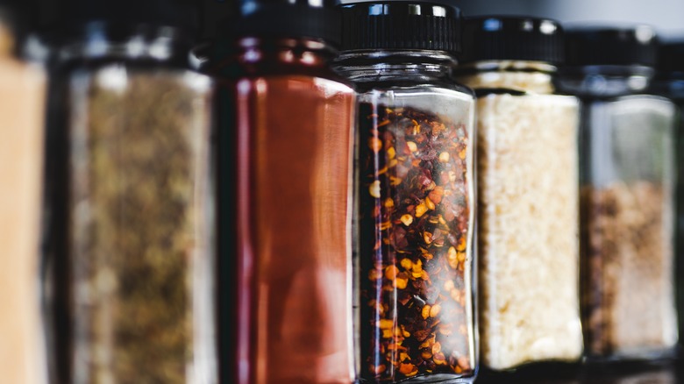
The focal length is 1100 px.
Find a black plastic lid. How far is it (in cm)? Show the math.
Pixel: (512, 39)
Edge pixels: (463, 37), (563, 41)
Size in pixels = sqrt((563 - 463)^2 + (41 - 37)^2) = 100 px
Actual size ≈ 3.8 cm
Depth = focal length * actual size / size in pixels = 1100 * 3.8 / 100 = 41.8 cm
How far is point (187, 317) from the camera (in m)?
0.342
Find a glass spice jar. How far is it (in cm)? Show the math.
Pixel: (525, 192)
Edge pixels: (515, 18), (533, 360)
Size in pixels = sqrt((533 - 515)^2 + (360 - 18)^2) = 342 px
Actual size ≈ 13.0 cm
Depth = focal length * actual size / size in pixels = 1100 * 13.0 / 342 = 41.8 cm
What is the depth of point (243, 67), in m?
0.361
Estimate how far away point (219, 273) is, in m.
0.358
